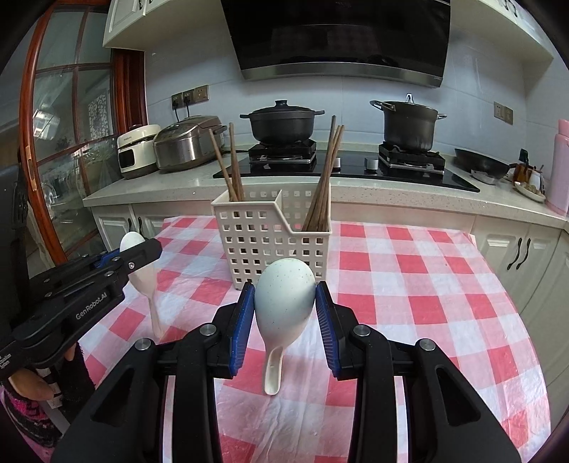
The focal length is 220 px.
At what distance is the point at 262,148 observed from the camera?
70.1 cm

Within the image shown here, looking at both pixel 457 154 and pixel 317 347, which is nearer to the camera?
pixel 317 347

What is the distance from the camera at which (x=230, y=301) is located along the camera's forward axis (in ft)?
1.04

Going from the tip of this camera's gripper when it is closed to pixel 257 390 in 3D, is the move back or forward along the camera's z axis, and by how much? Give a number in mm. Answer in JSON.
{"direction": "forward", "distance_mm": 64}

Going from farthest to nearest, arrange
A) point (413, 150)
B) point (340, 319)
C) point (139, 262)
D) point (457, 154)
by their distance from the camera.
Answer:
1. point (457, 154)
2. point (413, 150)
3. point (139, 262)
4. point (340, 319)

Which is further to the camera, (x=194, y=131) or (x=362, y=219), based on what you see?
(x=194, y=131)

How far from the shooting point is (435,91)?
0.71 meters

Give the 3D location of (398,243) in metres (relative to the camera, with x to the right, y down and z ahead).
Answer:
(0.240, 0.018, 0.425)

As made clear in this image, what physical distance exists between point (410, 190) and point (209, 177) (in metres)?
0.56

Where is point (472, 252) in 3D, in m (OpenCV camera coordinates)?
(0.426, 0.039, 0.366)

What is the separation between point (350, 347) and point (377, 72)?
3.361 feet

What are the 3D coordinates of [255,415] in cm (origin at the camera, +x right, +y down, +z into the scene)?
(-3.0, 18.3, 16.6)

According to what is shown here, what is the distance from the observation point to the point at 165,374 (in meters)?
0.06

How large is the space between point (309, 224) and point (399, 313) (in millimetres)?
184

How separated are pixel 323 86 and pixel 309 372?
1067 millimetres

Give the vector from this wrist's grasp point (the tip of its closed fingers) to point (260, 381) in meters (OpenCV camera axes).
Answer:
(-0.030, 0.125, 0.074)

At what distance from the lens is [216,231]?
0.52 m

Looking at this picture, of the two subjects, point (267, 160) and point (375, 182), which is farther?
point (267, 160)

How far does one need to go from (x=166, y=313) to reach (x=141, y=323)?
0.05m

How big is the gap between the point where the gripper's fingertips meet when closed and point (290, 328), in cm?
2.0

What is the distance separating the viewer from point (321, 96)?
34.38 inches

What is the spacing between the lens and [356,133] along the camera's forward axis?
930 millimetres

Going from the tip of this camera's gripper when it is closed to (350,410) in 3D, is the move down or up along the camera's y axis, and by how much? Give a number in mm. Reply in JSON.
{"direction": "down", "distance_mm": 140}

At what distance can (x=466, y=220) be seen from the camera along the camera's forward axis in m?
0.44

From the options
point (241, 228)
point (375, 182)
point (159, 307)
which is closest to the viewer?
point (241, 228)

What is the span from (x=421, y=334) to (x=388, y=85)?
103.6 centimetres

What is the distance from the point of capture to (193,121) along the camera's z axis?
75.4 cm
